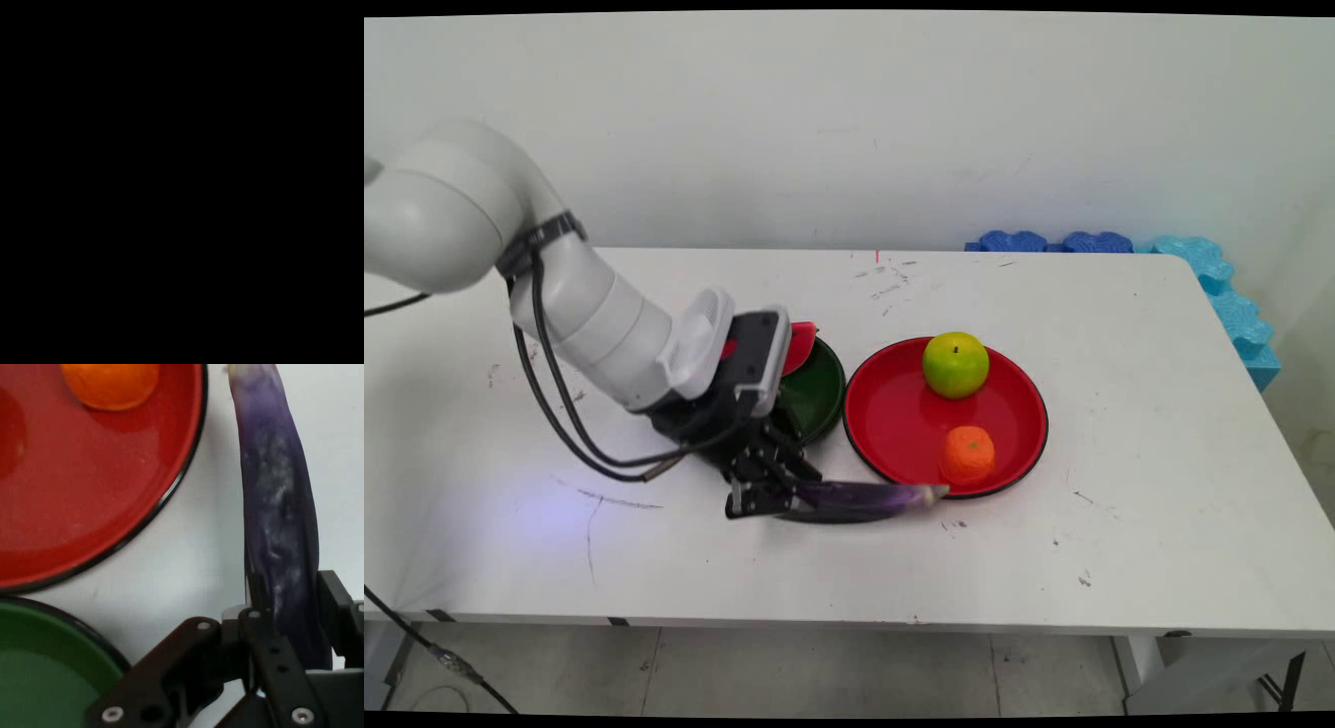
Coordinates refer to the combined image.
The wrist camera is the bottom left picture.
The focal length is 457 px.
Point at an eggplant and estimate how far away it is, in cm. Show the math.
Pixel: (279, 516)
Endpoints: (244, 520), (315, 512)
Size in pixels = sqrt((315 - 244)**2 + (520 - 512)**2) = 71 px
Real size ~ 3.2 cm
Depth = focal length * real size / size in pixels = 457 * 3.2 / 71 = 20.6 cm
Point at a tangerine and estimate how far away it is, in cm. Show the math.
Pixel: (111, 382)
Endpoints: (69, 387), (155, 387)
Size in pixels = 155 - 69 = 86 px
Real size ~ 5.3 cm
Depth = focal length * real size / size in pixels = 457 * 5.3 / 86 = 28.2 cm
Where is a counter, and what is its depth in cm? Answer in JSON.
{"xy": [356, 455], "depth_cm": 29.2}
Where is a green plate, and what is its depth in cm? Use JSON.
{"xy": [38, 668], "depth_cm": 26.5}
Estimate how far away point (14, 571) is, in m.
0.274
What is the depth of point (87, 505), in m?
0.297
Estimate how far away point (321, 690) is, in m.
0.111
